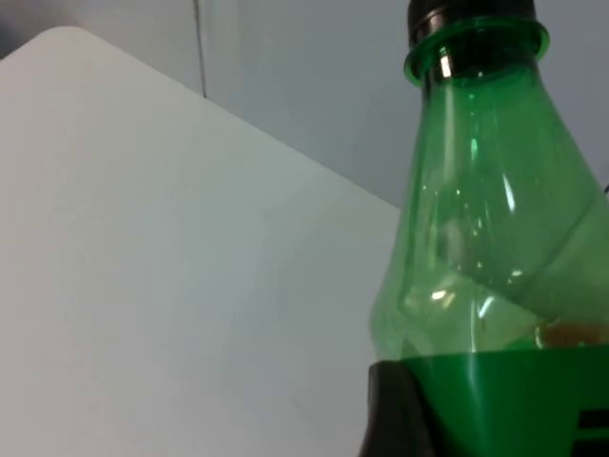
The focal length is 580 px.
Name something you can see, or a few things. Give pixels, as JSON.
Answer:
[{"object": "bottle", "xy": [485, 239]}]

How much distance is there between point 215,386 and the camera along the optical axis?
481 millimetres

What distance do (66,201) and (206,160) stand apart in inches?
5.58

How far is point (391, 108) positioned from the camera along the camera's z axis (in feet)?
1.652

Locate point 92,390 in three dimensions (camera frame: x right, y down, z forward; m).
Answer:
(-0.169, 0.117, 0.471)

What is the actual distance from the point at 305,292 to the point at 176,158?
0.657 ft

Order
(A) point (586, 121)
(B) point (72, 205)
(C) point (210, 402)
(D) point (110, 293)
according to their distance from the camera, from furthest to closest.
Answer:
(B) point (72, 205) → (D) point (110, 293) → (C) point (210, 402) → (A) point (586, 121)

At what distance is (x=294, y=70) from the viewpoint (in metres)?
0.536

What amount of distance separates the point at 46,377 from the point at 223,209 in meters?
0.216

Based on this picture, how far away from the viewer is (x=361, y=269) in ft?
1.814

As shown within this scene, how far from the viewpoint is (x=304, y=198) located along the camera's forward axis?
0.590m

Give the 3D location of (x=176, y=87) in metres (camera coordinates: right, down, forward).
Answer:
(-0.142, -0.177, 0.652)

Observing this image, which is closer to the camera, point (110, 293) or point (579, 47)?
point (579, 47)

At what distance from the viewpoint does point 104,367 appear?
481mm

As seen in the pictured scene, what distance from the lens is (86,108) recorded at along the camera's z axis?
0.623 m

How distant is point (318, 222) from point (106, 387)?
24.5cm

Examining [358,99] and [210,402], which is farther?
[358,99]

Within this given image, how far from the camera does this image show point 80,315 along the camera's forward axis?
50.2 cm
